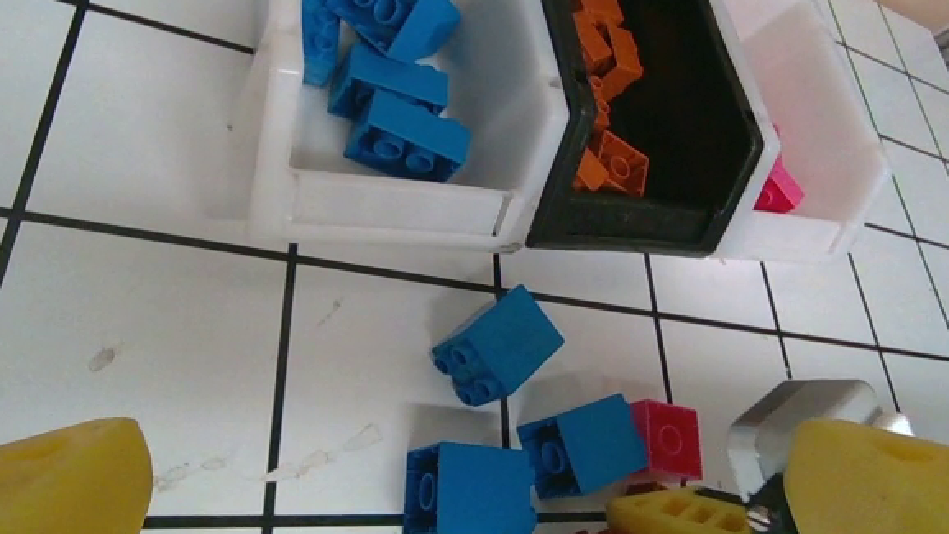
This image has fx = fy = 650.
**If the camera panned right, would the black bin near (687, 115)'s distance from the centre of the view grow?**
no

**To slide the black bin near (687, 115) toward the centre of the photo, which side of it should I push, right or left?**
right

